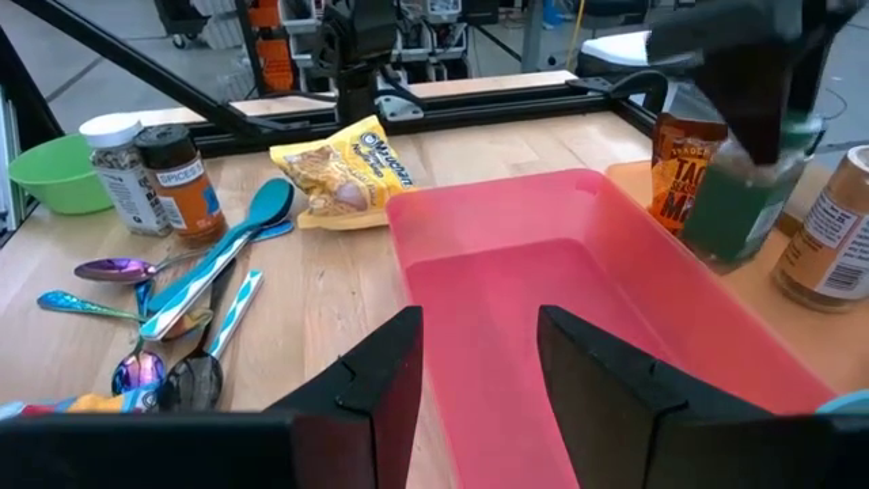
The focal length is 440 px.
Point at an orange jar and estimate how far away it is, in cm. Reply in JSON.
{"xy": [164, 143], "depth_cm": 35.1}
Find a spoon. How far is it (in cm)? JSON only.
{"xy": [122, 270], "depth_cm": 36.3}
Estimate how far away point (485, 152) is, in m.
0.55
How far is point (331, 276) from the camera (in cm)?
37.8
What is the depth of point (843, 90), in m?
2.93
